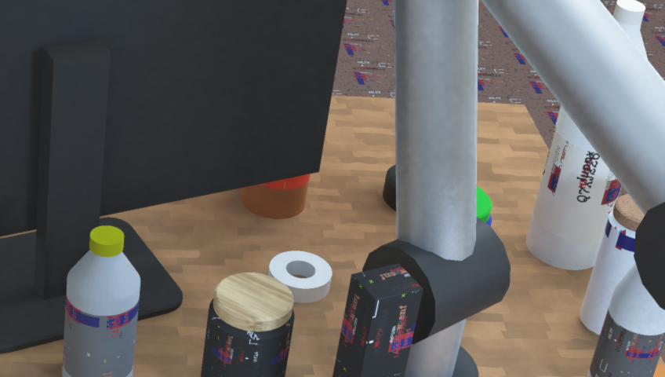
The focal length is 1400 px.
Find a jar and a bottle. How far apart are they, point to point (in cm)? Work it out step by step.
Jar: at (248, 327), depth ~ 125.2 cm
Bottle: at (101, 309), depth ~ 125.1 cm
Gap in the image plane ~ 13.2 cm
Depth gap = 125.2 - 125.1 = 0.1 cm
Distance = sqrt(gap in the image plane**2 + depth gap**2) = sqrt(13.2**2 + 0.1**2) = 13.2 cm
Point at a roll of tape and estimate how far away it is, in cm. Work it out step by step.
Position in the image: (304, 268)
Edges: (268, 272), (330, 281)
Apparent size = sqrt((330 - 268)**2 + (281 - 272)**2) = 63 px
Actual size ~ 6.6 cm
Depth = focal length * actual size / apparent size = 1400 * 6.6 / 63 = 146.7 cm
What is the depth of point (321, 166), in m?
1.708
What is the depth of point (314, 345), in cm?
141.6
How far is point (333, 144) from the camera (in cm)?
175.5
